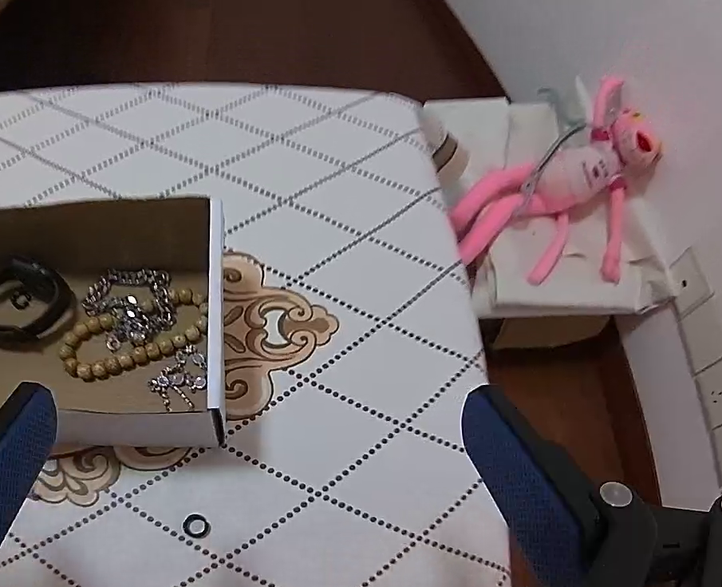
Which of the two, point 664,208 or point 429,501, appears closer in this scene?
point 429,501

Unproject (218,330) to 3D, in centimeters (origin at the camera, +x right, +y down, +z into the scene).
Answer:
(-6.2, 1.7, 21.0)

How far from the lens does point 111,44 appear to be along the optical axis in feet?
3.573

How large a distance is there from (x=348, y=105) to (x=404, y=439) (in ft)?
0.948

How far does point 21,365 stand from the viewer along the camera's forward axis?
0.241 meters

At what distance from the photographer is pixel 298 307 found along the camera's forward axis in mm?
304

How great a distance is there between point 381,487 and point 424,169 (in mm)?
245

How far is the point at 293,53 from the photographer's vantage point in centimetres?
118.3

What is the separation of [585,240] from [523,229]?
11.5 cm

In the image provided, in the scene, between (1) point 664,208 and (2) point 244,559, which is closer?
(2) point 244,559

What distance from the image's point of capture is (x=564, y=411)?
31.25 inches

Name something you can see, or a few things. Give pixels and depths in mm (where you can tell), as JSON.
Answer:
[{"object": "pink plush toy", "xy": [572, 183], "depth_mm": 715}, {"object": "small black ring", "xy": [196, 525]}, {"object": "black wristband", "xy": [15, 304], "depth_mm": 256}, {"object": "tan bead bracelet", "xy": [101, 356]}, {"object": "silver chain", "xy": [134, 300]}, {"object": "patterned table", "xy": [302, 183], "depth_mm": 358}]

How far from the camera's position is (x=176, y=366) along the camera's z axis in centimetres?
26.4

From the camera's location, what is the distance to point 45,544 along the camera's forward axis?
19.7cm

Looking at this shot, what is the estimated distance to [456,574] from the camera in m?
0.240

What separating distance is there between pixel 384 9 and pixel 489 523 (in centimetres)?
155.2

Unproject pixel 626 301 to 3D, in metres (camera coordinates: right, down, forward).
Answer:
(0.421, 0.022, 0.692)

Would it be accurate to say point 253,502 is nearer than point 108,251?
Yes
